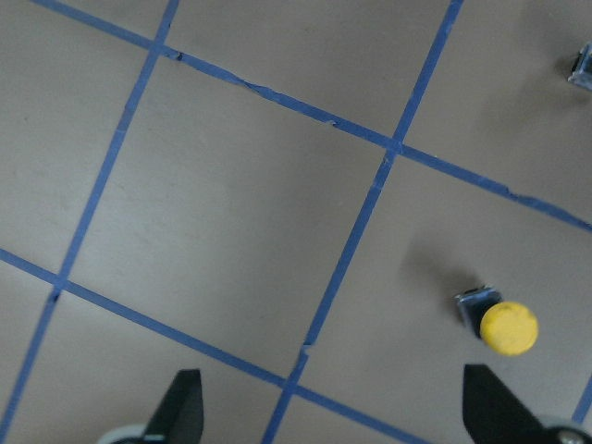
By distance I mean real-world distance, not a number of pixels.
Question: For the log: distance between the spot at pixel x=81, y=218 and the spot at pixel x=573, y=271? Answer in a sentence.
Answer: As the crow flies, the spot at pixel x=81, y=218 to the spot at pixel x=573, y=271 is 45.2 cm.

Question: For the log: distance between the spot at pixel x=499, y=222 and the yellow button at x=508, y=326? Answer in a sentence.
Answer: As the crow flies, the spot at pixel x=499, y=222 to the yellow button at x=508, y=326 is 10.7 cm.

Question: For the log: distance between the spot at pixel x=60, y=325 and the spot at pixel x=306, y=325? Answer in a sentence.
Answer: As the crow flies, the spot at pixel x=60, y=325 to the spot at pixel x=306, y=325 is 24.0 cm.

